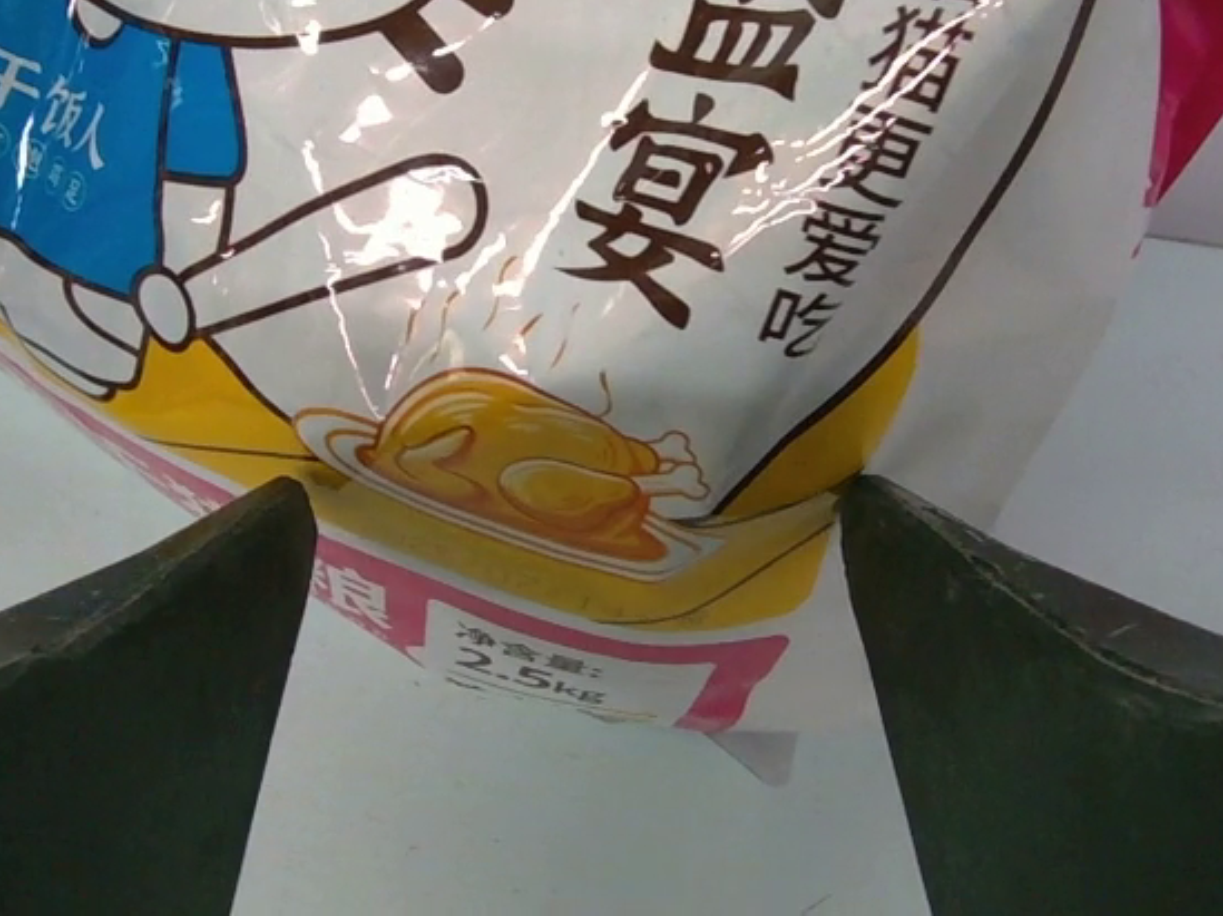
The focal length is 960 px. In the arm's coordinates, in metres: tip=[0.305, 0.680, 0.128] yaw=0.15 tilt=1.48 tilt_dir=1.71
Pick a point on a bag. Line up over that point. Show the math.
Bag: pixel (531, 190)
Where the gripper would land: (571, 497)
Offset right in the image ~ -0.008 m
Offset up in the image ~ 0.014 m
Image right, in the arm's axes = (cos(yaw), sin(yaw)) = (cos(0.15), sin(0.15)) = (0.989, 0.149)
Image up, in the arm's axes = (-sin(yaw), cos(yaw)) = (-0.149, 0.989)
Move = offset right * image right + offset up * image up = -0.008 * (0.989, 0.149) + 0.014 * (-0.149, 0.989) = (-0.010, 0.013) m
Goal = tip + move = (0.305, 0.680) + (-0.010, 0.013) = (0.295, 0.693) m
Distance to move = sqrt((-0.010)**2 + 0.013**2) = 0.016 m
Lined up before the move (within 0.02 m)? 0.016 < 0.02, so yes
